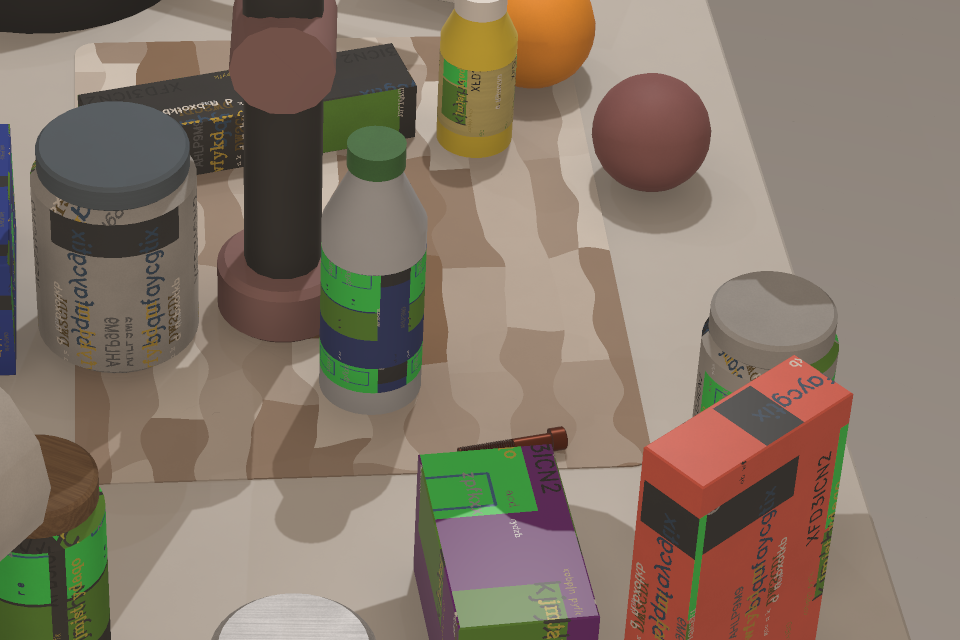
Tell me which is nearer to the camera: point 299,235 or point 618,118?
point 299,235

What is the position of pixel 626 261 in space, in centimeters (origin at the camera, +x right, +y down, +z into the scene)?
(8.2, -3.3, 178.1)

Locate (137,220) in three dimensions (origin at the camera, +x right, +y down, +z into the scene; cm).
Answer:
(-17.4, -5.1, 161.8)

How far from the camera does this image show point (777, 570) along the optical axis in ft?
4.789

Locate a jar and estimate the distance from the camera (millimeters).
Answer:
(115, 237), 1621 millimeters

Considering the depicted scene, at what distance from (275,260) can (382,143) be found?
0.423 feet

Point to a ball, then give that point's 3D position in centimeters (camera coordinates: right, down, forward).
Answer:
(651, 132), at (9.6, -10.5, 178.5)

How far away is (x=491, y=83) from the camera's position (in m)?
1.817

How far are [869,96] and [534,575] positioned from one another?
2.002 meters

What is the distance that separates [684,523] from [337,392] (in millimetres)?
323

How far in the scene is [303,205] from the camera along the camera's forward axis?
65.78 inches

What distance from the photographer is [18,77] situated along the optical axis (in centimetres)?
189.4

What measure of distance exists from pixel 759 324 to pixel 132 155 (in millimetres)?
344

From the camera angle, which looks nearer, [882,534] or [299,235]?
[299,235]

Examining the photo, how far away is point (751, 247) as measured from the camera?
179.6cm

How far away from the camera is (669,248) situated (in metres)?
1.792

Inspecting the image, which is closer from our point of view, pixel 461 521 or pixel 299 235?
pixel 461 521

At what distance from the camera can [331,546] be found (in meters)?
1.591

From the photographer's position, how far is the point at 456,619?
1.446 meters
